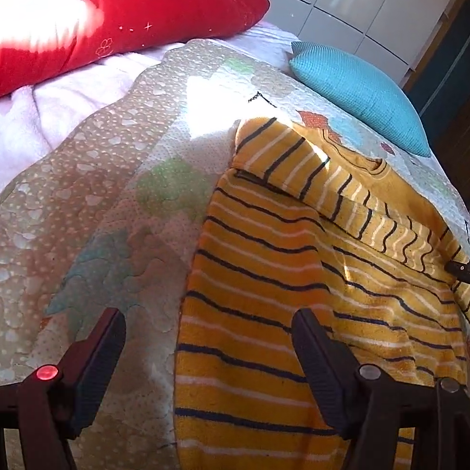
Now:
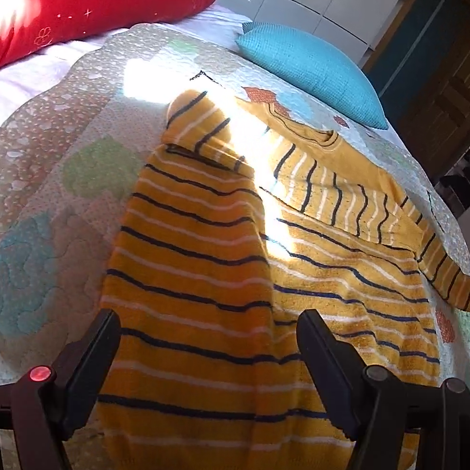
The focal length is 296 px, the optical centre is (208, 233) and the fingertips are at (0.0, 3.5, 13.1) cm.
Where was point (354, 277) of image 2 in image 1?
[399, 305]
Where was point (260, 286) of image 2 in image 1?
[323, 312]
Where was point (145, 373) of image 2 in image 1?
[223, 390]
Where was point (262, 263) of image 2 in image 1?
[324, 291]
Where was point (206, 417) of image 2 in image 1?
[270, 430]
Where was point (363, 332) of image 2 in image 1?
[406, 357]
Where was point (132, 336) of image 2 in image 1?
[212, 354]
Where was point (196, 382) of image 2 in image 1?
[264, 398]
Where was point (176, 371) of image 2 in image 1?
[249, 388]
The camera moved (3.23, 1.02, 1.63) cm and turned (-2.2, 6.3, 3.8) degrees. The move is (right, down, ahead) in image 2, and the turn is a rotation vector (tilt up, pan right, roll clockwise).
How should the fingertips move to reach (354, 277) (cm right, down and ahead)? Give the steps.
Match in image 1: (399, 305)
Lens distortion: too large to triangulate
Depth by eye ≈ 27.4 cm
Right of the camera ≈ 14.9 cm
Down from the camera ≈ 4.4 cm
From the fingertips = (right, down, depth) − fingertips = (14.9, 4.4, 27.4) − (0.0, 3.5, 13.1) = (14.9, 0.9, 14.3) cm
Between the fingers? no
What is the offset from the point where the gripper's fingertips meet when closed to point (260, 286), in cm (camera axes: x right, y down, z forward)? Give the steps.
Match in image 1: (323, 312)
Lens distortion: too large to triangulate
Depth by eye ≈ 21.2 cm
Right of the camera = (x − centre x) × depth ÷ focal length = (260 − 208) × 21.2 ÷ 296 = 3.7 cm
Down from the camera = (y − centre y) × depth ÷ focal length = (286 − 233) × 21.2 ÷ 296 = 3.8 cm
From the fingertips = (right, down, depth) − fingertips = (3.7, 3.8, 21.2) − (0.0, 3.5, 13.1) = (3.7, 0.3, 8.1) cm
Between the fingers? no
